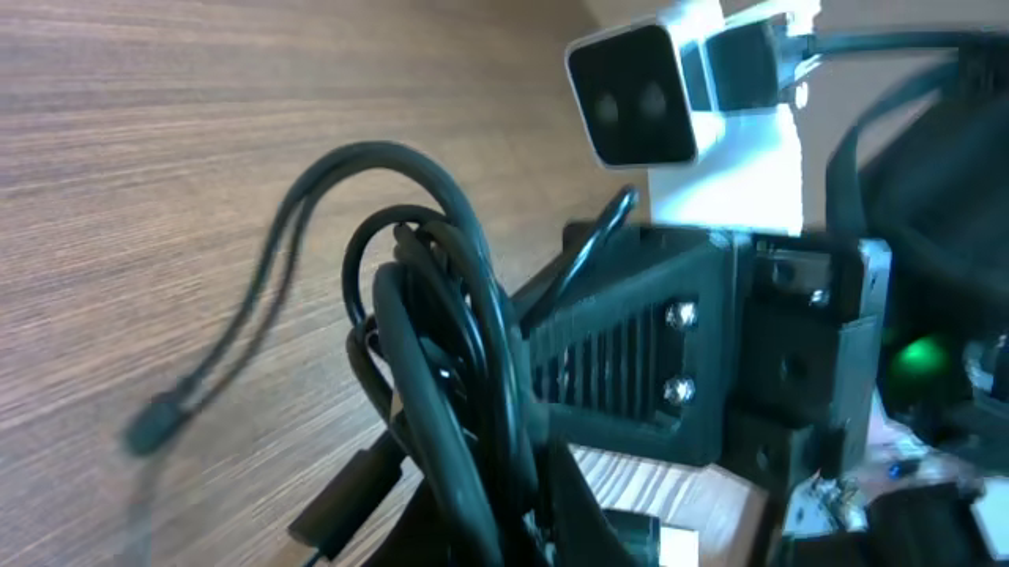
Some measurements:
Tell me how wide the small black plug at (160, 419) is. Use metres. 0.018 m
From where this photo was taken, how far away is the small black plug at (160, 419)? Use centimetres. 23.1 cm
